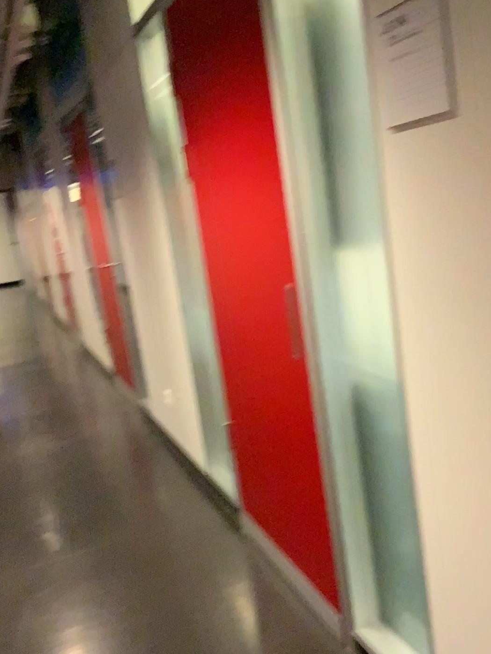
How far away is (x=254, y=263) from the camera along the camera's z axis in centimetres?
253

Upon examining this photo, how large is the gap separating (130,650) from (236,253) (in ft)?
4.56

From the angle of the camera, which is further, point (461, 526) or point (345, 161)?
point (345, 161)

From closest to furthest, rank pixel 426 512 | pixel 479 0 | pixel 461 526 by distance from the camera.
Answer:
1. pixel 479 0
2. pixel 461 526
3. pixel 426 512

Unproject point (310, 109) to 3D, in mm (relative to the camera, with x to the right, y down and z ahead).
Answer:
(171, -575, 1978)

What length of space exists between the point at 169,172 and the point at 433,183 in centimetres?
225

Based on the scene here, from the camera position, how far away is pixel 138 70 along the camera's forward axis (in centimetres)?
357

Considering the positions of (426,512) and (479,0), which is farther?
(426,512)

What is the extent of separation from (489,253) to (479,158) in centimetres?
16

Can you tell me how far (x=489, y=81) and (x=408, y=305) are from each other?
0.55 metres

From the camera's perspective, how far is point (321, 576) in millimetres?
2509

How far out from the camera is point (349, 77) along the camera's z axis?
1.89m

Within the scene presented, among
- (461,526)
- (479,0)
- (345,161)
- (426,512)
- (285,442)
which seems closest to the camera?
(479,0)

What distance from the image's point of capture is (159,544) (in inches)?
124

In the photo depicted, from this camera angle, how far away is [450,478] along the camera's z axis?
5.14 feet

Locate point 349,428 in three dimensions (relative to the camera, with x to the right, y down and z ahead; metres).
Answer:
(0.30, 0.29, 2.13)

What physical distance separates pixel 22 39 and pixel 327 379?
2.55 meters

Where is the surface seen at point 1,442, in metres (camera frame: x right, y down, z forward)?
(-1.61, 0.76, 4.90)

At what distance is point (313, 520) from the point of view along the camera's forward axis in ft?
8.06

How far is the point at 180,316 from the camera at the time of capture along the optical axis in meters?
3.83

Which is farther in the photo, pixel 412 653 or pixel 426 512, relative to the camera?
pixel 412 653

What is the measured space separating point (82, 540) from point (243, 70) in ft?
6.96

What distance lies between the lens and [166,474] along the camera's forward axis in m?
3.99
